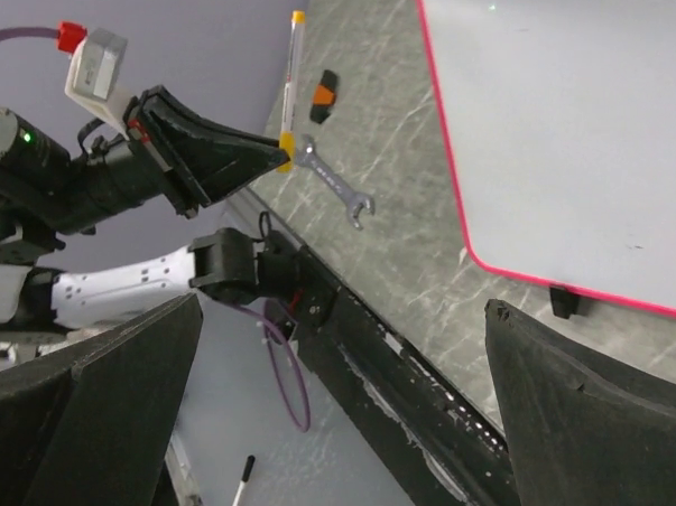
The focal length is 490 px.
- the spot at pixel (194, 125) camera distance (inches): 16.0
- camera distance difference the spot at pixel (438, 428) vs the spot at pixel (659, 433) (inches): 16.4
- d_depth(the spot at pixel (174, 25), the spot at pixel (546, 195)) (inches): 15.6
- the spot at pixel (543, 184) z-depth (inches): 13.4
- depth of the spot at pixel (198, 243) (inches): 23.7
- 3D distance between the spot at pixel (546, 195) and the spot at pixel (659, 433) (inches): 12.4
